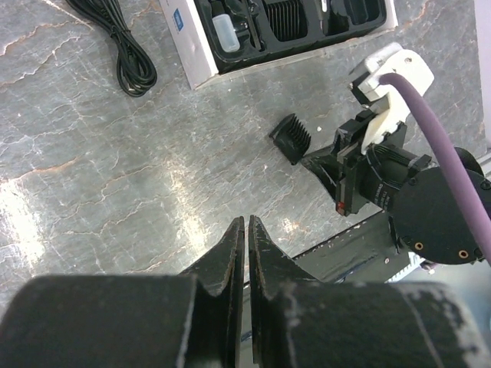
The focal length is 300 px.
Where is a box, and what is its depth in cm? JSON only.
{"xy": [181, 13], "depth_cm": 25.8}
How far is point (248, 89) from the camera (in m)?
0.343
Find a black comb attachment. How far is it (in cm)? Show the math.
Location: (290, 137)
Opposite edges: (280, 123), (305, 153)
Span in the image = sqrt((305 - 280)^2 + (153 - 123)^2) = 39 px
Real span ≈ 5.1 cm
Depth = focal length * real span / span in the image = 300 * 5.1 / 39 = 39.2 cm
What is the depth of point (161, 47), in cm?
29.3
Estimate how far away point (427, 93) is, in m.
0.521
